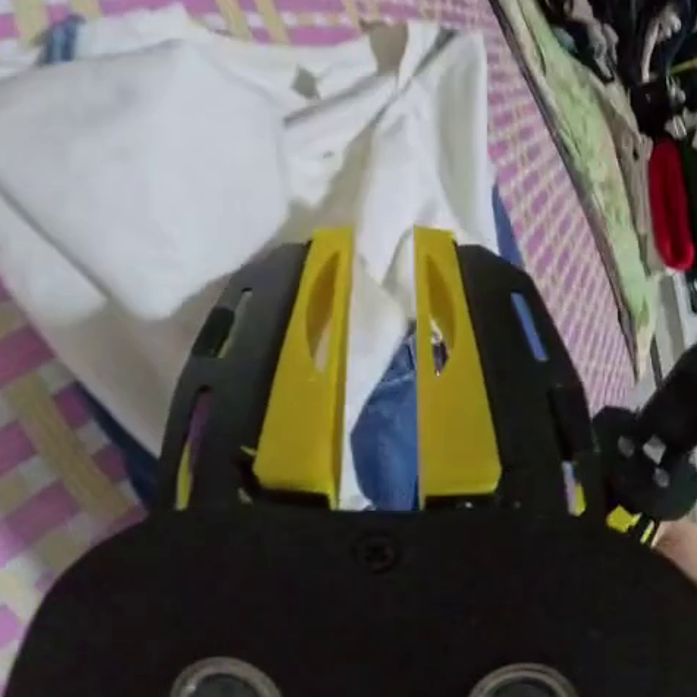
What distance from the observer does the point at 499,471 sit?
0.224 feet

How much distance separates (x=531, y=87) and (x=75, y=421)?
0.68m

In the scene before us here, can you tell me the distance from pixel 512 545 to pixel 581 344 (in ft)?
1.75

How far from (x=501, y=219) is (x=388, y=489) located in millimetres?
240

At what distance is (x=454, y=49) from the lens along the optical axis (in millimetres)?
269

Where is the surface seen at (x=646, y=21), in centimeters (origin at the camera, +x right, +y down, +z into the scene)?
(54.7, -56.4, 45.6)

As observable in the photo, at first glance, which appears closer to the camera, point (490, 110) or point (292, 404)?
point (292, 404)

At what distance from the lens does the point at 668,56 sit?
57.8cm

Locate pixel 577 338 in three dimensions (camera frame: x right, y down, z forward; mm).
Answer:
(297, -1, 494)

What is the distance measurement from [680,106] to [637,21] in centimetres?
59.7

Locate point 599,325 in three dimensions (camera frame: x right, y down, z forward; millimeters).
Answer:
(382, -18, 564)

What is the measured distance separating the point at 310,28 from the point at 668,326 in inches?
77.40

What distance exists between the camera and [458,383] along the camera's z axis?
0.264ft

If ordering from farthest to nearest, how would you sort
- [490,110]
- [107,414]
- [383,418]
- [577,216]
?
1. [577,216]
2. [490,110]
3. [383,418]
4. [107,414]

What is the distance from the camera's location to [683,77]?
2.458ft

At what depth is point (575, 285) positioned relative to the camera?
0.51 m

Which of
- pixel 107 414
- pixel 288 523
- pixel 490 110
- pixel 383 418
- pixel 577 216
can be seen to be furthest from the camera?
pixel 577 216

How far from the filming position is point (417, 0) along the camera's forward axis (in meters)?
0.33

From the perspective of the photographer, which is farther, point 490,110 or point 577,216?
point 577,216

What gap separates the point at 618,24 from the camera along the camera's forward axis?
46.5 centimetres

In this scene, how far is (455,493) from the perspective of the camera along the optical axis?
68mm

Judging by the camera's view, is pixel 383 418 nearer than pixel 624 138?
Yes

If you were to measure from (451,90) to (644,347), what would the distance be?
0.68m
